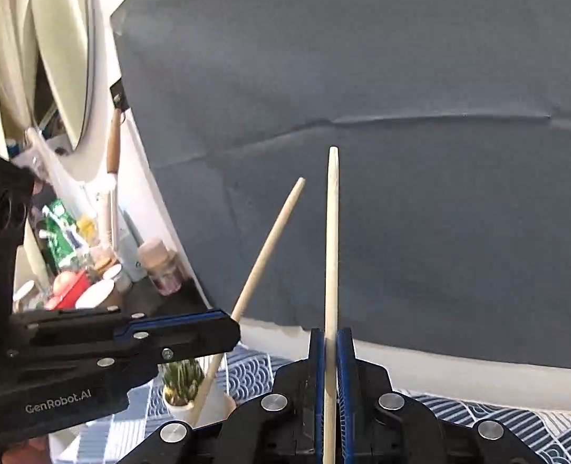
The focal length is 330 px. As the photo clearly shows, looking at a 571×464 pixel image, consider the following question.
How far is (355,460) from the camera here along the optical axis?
6.0 cm

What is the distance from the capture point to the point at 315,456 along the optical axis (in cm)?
6.1

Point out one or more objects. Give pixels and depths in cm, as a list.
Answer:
- plant (182, 383): 35.4 cm

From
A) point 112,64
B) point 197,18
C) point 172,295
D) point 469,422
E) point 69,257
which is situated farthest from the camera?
point 69,257

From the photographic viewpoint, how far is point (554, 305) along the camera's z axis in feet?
0.839

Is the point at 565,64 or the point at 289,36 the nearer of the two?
the point at 565,64

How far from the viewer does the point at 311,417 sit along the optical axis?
71mm

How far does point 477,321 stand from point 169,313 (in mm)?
544

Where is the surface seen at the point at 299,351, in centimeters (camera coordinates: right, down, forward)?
(2.3, 21.1, 54.8)

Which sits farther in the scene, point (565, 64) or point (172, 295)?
point (172, 295)

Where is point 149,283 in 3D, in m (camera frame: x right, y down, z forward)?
(-0.310, 0.111, 0.686)

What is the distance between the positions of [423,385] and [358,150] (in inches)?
12.83

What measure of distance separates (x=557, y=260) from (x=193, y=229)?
54.1cm

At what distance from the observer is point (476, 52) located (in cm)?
20.7

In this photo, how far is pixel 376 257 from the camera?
14.54 inches

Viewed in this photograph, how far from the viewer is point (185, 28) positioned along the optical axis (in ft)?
1.187

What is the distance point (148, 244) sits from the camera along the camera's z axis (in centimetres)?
61.8

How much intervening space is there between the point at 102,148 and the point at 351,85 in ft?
1.905
